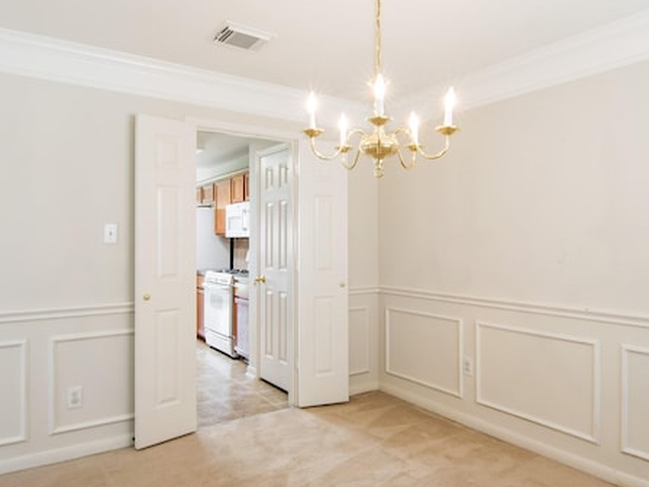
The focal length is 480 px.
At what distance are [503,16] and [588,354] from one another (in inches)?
75.2

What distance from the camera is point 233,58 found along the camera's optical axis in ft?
10.1

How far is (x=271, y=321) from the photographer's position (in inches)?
174

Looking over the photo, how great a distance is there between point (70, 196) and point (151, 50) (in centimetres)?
101

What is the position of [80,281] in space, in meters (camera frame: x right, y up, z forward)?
(-1.50, -0.24, 2.94)

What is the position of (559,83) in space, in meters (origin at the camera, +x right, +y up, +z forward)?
(1.41, 0.96, 2.90)

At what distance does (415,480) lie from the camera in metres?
2.58

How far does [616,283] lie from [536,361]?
694 mm

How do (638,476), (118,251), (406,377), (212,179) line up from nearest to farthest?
(638,476) < (118,251) < (406,377) < (212,179)

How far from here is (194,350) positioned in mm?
3260

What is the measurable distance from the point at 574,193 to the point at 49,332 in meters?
3.21

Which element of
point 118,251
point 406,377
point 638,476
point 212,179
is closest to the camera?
point 638,476

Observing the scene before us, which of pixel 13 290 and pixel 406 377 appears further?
pixel 406 377

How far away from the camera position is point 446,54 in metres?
2.99

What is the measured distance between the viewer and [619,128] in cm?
262

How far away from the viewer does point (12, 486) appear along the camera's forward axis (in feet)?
8.31

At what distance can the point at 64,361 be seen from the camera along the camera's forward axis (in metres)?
2.89

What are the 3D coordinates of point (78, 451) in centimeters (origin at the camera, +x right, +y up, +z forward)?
(-149, -127, 289)

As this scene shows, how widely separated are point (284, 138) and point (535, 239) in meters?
1.96

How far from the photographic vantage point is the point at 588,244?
108 inches

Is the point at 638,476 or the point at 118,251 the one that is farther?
the point at 118,251

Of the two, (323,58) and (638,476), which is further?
(323,58)

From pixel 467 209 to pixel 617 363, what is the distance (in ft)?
4.46
